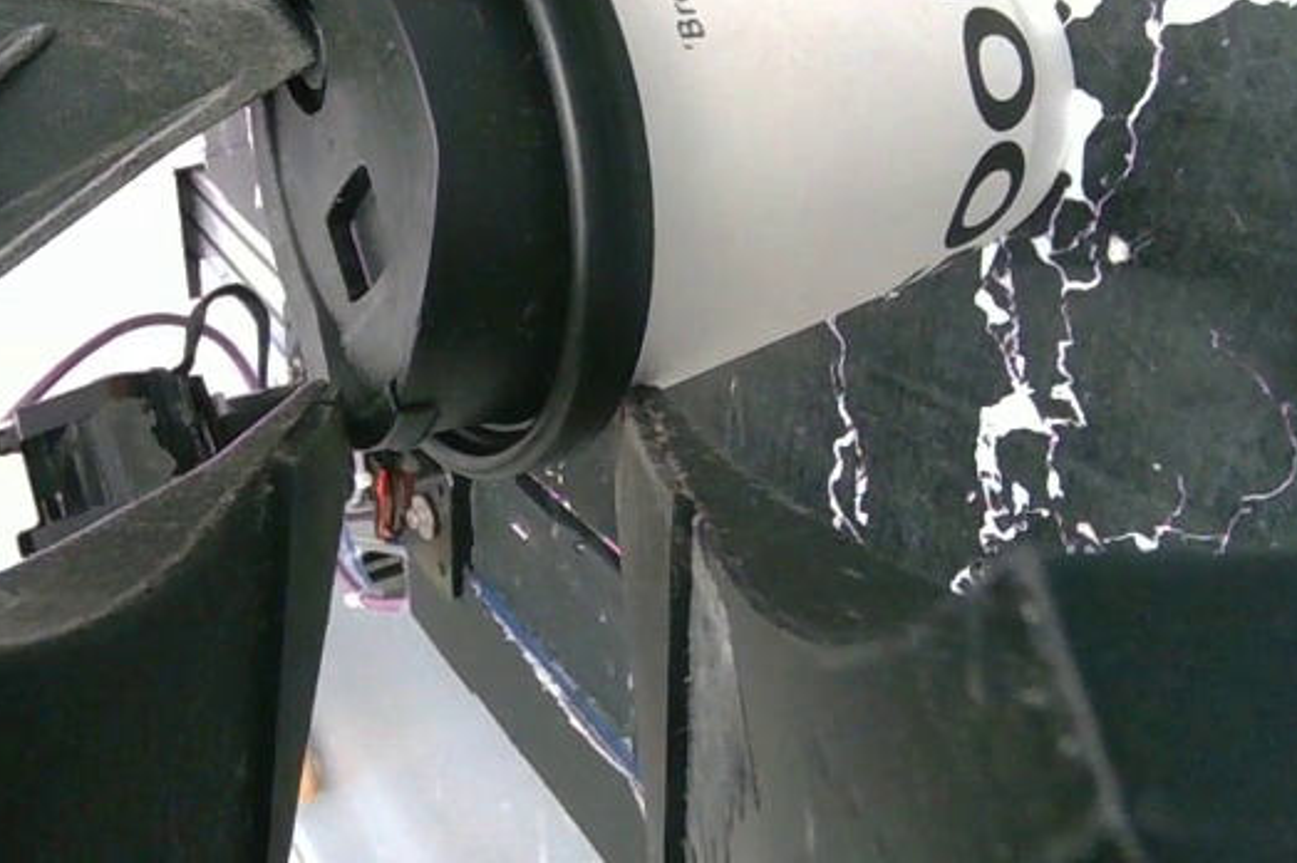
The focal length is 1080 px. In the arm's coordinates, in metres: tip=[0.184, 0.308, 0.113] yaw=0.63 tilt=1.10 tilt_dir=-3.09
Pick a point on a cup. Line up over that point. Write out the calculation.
Cup: at (670, 112)
Spot straight below the gripper: (481, 405)
Gap right in the picture ≈ 0.017 m
Gap up in the picture ≈ 0.042 m
Picture right, in the arm's axes = (cos(yaw), sin(yaw)) = (cos(0.63), sin(0.63)) = (0.808, 0.589)
Picture up, in the arm's axes = (-sin(yaw), cos(yaw)) = (-0.589, 0.808)
Move = gap right * picture right + gap up * picture up = 0.017 * (0.808, 0.589) + 0.042 * (-0.589, 0.808) = (-0.011, 0.044) m
Target = tip + move = (0.184, 0.308) + (-0.011, 0.044) = (0.173, 0.352) m
Length of the move = sqrt((-0.011)^2 + 0.044^2) = 0.045 m
Lined up before moving (within 0.02 m)? 0.045 >= 0.02, so no
